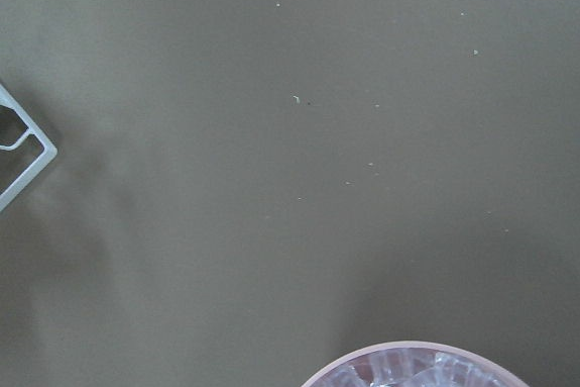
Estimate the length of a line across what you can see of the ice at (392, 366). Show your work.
Actual size: about 2.5 cm
Endpoints: (372, 369), (409, 364)
Apparent size = sqrt((409 - 372)^2 + (369 - 364)^2) = 37 px
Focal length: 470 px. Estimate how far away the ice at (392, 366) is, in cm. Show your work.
Distance = focal length * actual size / apparent size = 470 * 2.5 / 37 = 31.8 cm
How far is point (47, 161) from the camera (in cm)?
42.0
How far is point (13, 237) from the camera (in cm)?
42.0
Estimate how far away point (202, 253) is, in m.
0.400
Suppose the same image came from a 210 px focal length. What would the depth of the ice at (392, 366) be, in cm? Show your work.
Distance = focal length * actual size / apparent size = 210 * 2.5 / 37 = 14.2 cm
